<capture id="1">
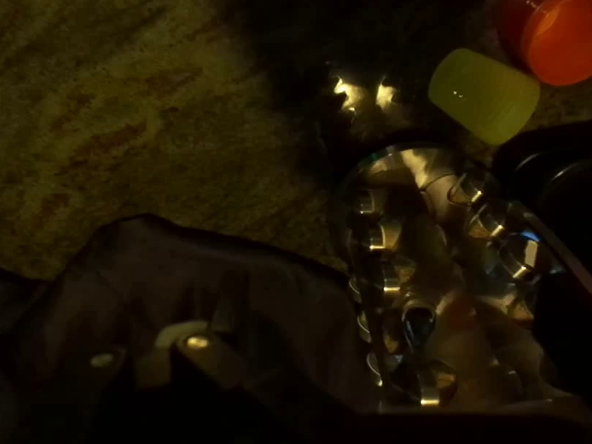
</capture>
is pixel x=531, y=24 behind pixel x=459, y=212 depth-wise No
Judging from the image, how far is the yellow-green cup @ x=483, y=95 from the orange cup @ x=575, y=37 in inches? 3.6 inches
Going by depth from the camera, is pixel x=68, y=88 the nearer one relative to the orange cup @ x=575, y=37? No
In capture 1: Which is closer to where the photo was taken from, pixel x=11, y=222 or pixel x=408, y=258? Pixel x=408, y=258
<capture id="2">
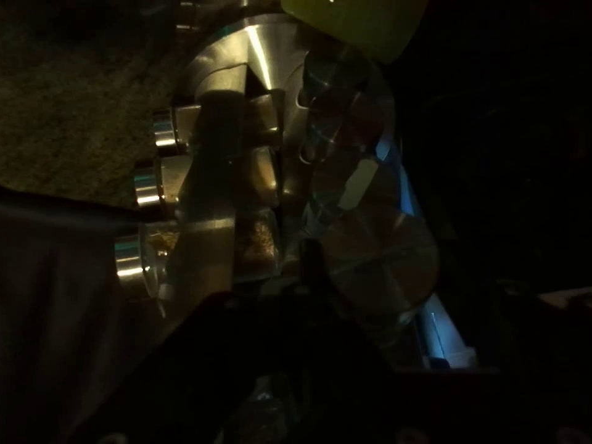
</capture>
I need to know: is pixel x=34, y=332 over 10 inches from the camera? Yes
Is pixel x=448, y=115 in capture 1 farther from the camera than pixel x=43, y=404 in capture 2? Yes
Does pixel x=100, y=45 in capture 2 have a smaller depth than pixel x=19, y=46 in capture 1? Yes
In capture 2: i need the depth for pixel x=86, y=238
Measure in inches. 19.4 inches
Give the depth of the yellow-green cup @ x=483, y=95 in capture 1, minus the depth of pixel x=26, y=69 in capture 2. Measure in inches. 6.1 inches
